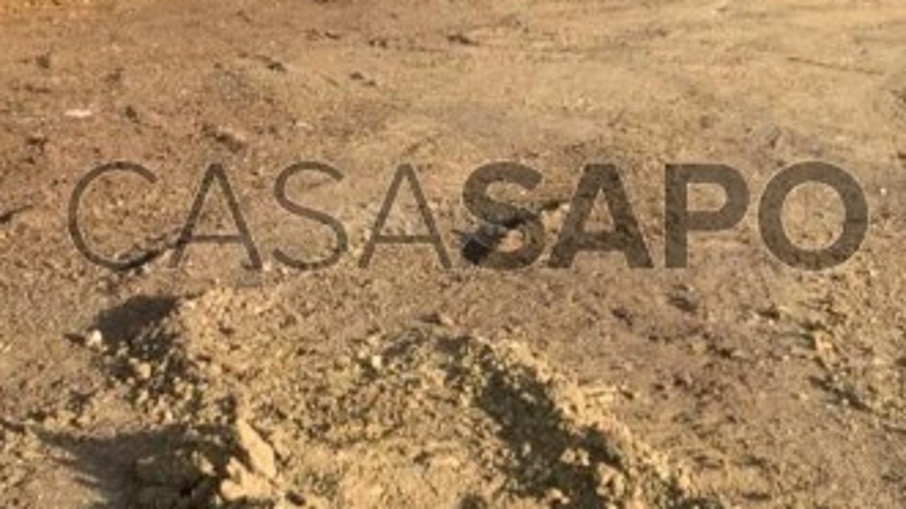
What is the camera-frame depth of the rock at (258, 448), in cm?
416.4
